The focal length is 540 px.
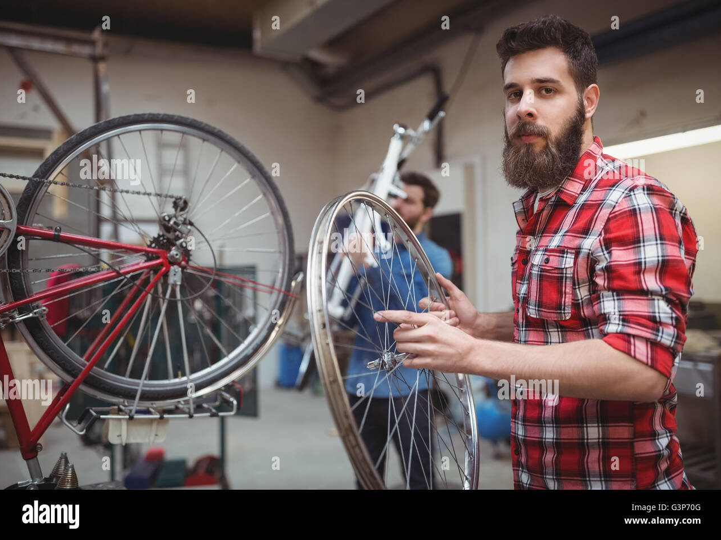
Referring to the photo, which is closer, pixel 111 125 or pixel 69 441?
pixel 111 125

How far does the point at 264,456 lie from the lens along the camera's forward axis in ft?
12.3

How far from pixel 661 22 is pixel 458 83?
2046 mm

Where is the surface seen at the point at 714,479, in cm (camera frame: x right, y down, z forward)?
(177, 105, 269)

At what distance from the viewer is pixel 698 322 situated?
3046 mm

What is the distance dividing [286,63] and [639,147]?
14.8ft

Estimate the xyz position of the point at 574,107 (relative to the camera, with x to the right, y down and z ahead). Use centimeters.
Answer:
(42, -32, 107)

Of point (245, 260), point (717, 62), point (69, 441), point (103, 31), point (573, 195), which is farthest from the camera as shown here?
point (245, 260)

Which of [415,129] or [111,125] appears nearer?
[111,125]

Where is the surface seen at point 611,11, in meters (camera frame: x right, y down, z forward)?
(1.64, -1.70, 3.52)

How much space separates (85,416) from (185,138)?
5.26 metres

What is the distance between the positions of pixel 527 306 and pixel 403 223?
12.3 inches

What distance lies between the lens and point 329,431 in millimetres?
4356

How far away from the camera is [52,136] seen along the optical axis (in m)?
5.08

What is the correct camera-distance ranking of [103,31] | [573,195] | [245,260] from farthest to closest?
[245,260] → [103,31] → [573,195]

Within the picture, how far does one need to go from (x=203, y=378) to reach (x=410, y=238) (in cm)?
61

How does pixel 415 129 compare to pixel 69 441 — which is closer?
pixel 69 441

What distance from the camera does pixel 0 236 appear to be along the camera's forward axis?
103cm

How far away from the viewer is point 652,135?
124 inches

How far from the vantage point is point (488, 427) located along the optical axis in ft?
11.4

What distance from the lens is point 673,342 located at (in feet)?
2.81

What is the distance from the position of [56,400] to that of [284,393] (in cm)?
501

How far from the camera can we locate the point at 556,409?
3.44 ft
